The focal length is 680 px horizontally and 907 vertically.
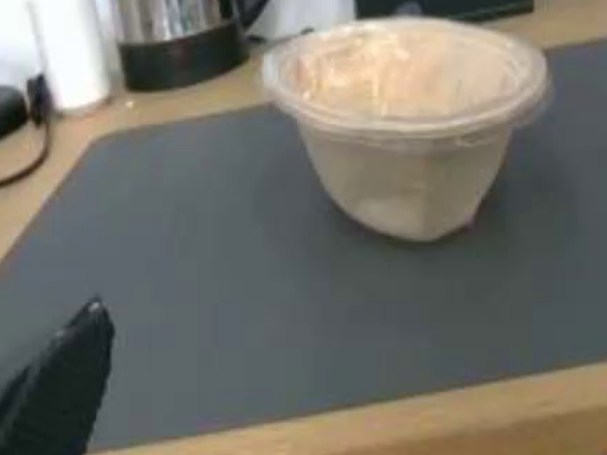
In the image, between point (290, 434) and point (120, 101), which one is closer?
point (290, 434)

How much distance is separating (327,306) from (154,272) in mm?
120

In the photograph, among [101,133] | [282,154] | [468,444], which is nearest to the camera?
[468,444]

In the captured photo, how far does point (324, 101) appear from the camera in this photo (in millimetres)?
452

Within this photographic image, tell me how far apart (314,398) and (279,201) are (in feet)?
0.61

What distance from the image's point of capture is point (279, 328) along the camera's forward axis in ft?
1.08

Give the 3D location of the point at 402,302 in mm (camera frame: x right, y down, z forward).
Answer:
(48, 27, 327)

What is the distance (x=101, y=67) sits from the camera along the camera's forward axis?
0.75m

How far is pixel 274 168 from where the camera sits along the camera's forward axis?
504 millimetres

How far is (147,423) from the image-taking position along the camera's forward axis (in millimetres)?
291

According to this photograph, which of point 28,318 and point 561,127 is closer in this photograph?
point 28,318

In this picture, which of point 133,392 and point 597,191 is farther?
point 597,191

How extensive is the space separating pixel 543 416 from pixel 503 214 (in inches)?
5.71

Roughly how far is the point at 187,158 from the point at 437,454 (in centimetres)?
35.5

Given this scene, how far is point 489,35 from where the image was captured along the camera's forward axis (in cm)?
42.0

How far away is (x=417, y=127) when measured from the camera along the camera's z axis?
0.31 m

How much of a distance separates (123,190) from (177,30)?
252 millimetres

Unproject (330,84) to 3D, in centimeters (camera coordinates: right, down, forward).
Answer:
(1.8, -7.4, 46.6)

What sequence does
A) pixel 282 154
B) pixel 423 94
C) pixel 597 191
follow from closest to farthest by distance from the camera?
pixel 597 191, pixel 423 94, pixel 282 154

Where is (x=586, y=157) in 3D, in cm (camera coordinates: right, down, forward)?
(17.7, -3.3, 41.7)

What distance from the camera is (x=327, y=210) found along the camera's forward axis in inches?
16.84

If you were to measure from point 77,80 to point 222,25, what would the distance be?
163mm

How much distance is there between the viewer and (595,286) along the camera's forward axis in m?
0.30
